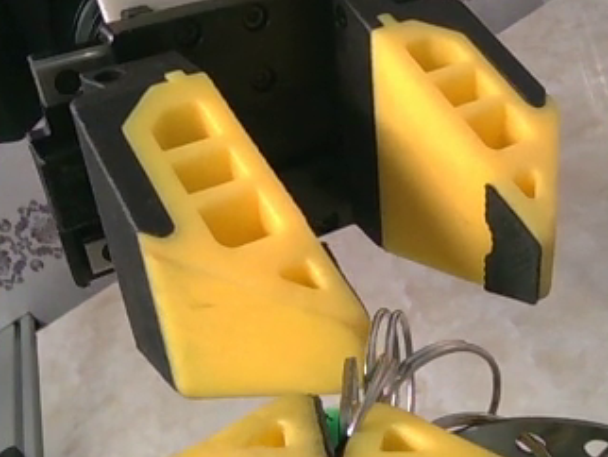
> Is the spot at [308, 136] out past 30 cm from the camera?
No.
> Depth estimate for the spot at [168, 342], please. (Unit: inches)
4.9
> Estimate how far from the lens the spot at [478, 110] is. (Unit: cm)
14.4
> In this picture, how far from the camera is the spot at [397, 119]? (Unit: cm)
15.9
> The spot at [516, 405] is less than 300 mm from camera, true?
No.
